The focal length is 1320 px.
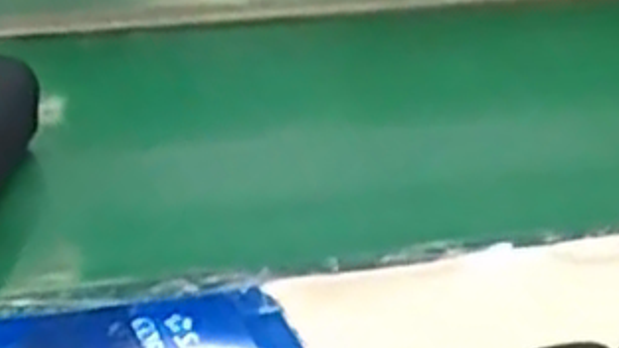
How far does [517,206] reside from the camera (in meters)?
0.96

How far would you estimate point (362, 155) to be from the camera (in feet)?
3.09

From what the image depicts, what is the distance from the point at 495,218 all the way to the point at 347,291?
0.23 meters

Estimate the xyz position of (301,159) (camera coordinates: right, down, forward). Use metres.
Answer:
(-0.006, -0.010, 0.926)

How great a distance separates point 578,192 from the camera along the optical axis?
101.8cm

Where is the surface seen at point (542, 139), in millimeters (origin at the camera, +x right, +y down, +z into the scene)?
(175, -26, 1018)

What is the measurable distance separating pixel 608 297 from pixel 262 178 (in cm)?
25.7

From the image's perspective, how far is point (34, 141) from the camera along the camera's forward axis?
36.66 inches

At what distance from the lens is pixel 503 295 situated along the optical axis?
2.495ft

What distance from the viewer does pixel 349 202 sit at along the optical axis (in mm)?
908

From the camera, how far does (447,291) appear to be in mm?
762

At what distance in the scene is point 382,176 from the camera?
3.056ft

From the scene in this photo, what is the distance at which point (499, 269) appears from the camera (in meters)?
0.78

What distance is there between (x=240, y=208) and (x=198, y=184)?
0.04 metres

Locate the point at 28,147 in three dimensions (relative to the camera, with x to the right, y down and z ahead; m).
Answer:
(-0.197, -0.019, 0.919)

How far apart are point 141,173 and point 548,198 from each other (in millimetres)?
302

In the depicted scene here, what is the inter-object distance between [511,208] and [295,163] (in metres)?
0.16

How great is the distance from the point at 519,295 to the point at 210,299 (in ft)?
0.58
